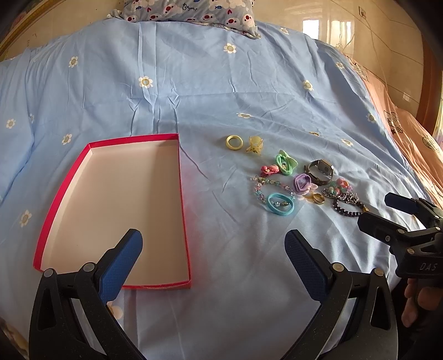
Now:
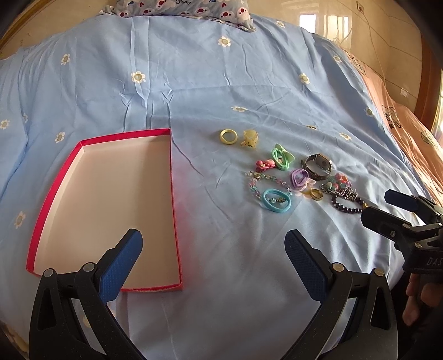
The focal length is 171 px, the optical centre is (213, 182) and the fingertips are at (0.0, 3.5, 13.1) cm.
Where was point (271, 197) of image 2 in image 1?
[275, 201]
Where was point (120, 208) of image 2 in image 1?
[128, 210]
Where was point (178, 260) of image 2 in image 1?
[187, 259]
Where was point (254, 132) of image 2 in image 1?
[259, 138]
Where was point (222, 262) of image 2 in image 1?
[229, 262]
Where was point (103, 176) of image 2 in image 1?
[112, 179]
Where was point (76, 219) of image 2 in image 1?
[84, 220]
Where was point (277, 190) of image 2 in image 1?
[281, 194]
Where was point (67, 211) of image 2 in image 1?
[75, 211]
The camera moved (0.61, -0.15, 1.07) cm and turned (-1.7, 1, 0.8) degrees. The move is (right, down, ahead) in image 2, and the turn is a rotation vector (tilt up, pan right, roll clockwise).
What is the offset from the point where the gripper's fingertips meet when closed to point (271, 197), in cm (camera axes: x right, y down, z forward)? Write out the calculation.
Match in image 1: (275, 201)
Lens distortion: small
Without the rotation = (275, 201) rotated by (1.7, -1, -0.8) degrees = (272, 195)
Shift in y = 195 - 197 = -2 px, too small to triangulate
Estimated depth ≈ 23.0 cm
Right of the camera ≈ 8.2 cm
Down from the camera ≈ 2.2 cm
From the fingertips = (right, down, depth) - fingertips = (8.2, 2.2, 23.0) - (0.0, 3.5, 13.1) = (8.2, -1.3, 9.9) cm
Between the fingers? no
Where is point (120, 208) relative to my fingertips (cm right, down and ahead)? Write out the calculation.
Match in image 1: (128, 210)
Lens distortion: too large to triangulate
Estimated depth ≈ 21.1 cm
Right of the camera ≈ -13.0 cm
Down from the camera ≈ 3.6 cm
From the fingertips = (right, down, depth) - fingertips = (-13.0, 3.6, 21.1) - (0.0, 3.5, 13.1) = (-13.0, 0.1, 8.0) cm
Between the fingers? no
